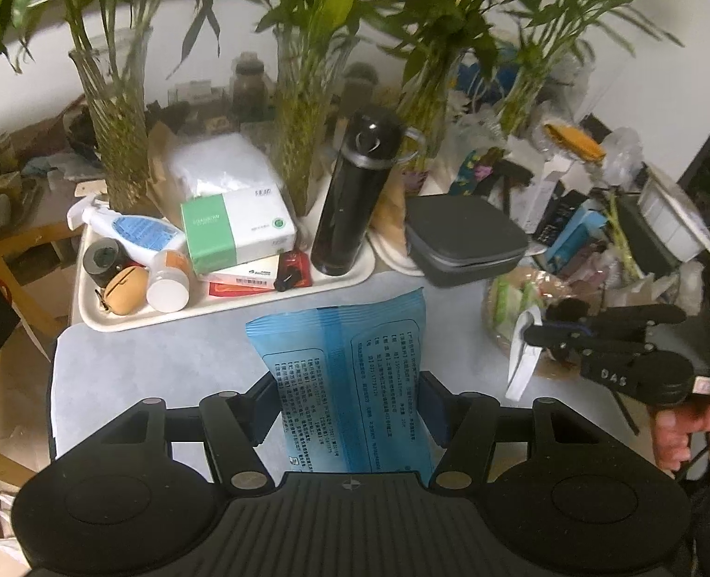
So is the surface at (581, 224) further from the camera than 450 mm, would you say?
=> Yep
Estimate depth: the pale table at pixel (166, 351). Report lengths in mm.
=> 361
Report the depth value at the blue pack at pixel (353, 374). Report lengths in mm.
=> 135
The surface at (94, 250) vs the surface at (279, 560): is the first one farther from the camera?
=> Yep
Work out how far the pale table at pixel (166, 351) is from the blue pack at pixel (353, 374). Report lengths in mm.
=> 319
